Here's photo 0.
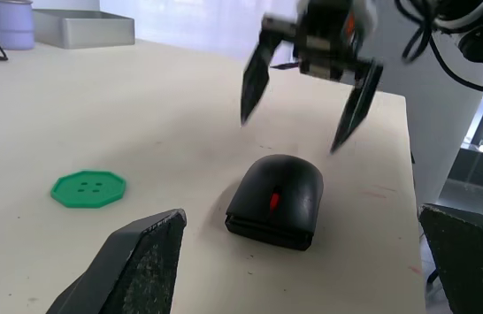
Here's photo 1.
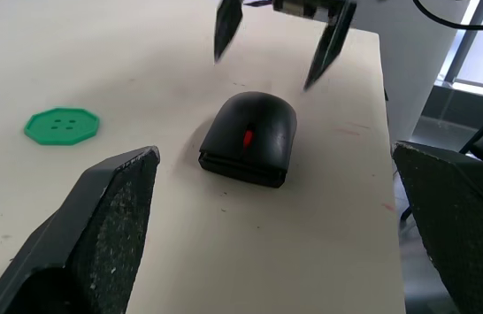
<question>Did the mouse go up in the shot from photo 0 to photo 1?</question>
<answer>yes</answer>
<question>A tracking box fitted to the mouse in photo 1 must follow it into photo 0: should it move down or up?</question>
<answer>down</answer>
